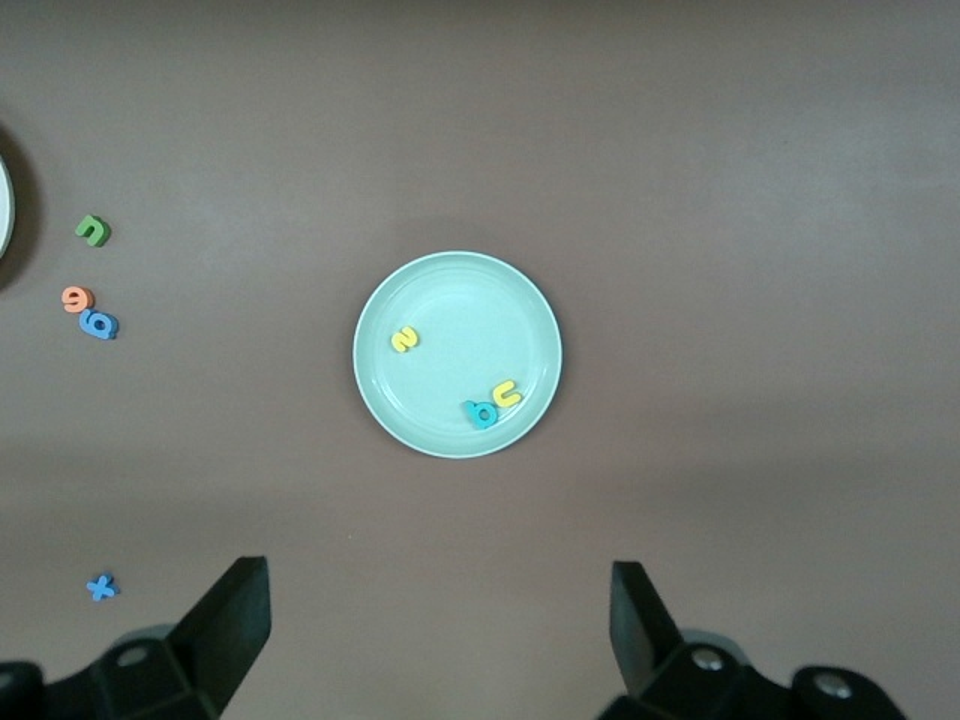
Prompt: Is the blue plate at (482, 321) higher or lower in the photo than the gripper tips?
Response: higher

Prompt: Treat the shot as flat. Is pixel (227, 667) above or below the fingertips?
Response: below

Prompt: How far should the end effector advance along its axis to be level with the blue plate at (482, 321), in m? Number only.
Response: 0.413

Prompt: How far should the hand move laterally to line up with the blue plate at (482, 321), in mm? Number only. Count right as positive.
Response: 13

